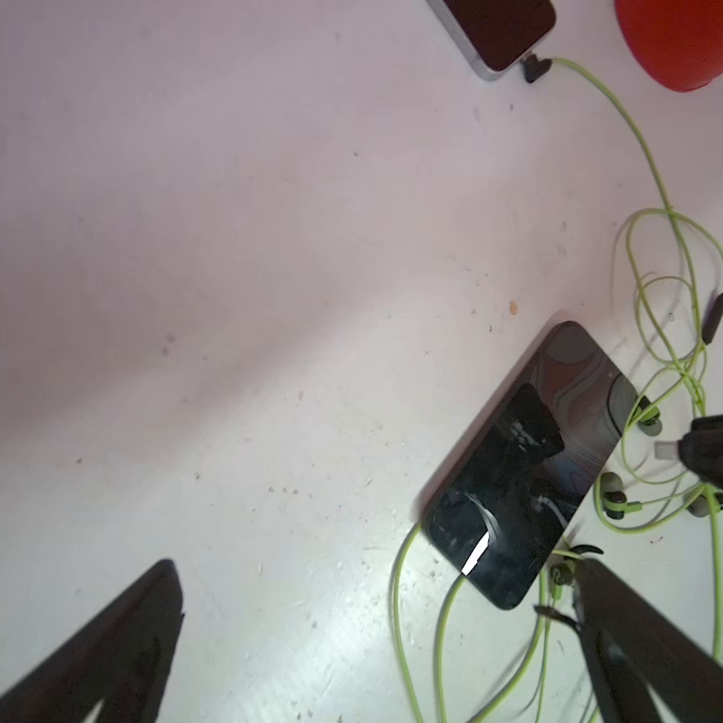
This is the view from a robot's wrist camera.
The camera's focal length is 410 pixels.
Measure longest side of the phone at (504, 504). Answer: approximately 151mm
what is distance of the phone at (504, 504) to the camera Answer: approximately 221mm
